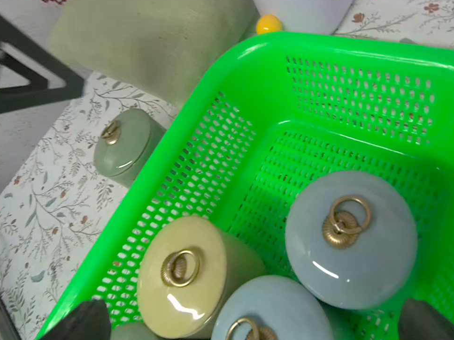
If this image were rotated a full 360 degrees, on which side of the tea canister located at (349, 224) would the green canister located at (130, 136) be, left or right?
left
If the arm is centered on the tea canister located at (349, 224) and needs to be centered on the green canister located at (130, 136), does it move right or left in the camera view?
left
Turning the picture 90 degrees anticlockwise into portrait, which half would hold the bright green basket located at (305, 107), the bottom or top?
top
If air were blown at the bright green basket located at (305, 107) from the photo's middle outward, which way would the bright green basket located at (305, 107) be pushed, left or right?
right
If the camera faces along -z, as in OpenGL, which would have the larger z coordinate, the tea canister located at (349, 224) or the green canister located at (130, 136)?
the tea canister
